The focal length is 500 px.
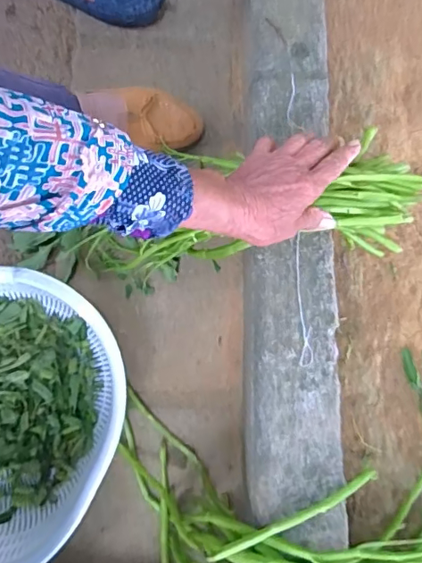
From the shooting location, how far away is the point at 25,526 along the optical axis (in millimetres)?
639

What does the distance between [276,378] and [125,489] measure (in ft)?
0.845

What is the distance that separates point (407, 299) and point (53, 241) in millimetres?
456

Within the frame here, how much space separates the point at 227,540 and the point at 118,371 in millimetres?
200

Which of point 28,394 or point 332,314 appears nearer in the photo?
point 332,314

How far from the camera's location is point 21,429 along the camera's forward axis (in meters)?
0.645

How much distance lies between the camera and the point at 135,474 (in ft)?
2.155

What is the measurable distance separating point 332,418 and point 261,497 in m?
0.102

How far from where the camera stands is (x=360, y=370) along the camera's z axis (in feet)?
1.979

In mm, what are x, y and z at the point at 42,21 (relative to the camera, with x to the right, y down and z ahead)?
(-260, -403, 699)

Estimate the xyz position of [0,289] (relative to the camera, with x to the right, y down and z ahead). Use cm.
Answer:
(-26.5, 0.1, 63.6)

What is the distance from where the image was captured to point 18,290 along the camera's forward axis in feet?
2.140

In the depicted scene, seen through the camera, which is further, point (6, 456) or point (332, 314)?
point (6, 456)

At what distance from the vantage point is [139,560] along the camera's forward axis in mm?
668

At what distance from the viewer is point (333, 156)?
45.4cm

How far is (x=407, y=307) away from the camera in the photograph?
61.7 cm

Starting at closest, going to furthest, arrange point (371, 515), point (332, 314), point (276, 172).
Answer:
point (276, 172) < point (332, 314) < point (371, 515)

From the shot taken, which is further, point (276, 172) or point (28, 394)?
point (28, 394)

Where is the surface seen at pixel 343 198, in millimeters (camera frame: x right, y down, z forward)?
(128, -85, 476)

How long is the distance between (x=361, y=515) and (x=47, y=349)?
0.407 meters

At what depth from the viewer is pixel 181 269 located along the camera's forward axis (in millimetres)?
683

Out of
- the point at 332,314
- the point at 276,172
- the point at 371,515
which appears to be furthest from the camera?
the point at 371,515

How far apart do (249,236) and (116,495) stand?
0.403 metres
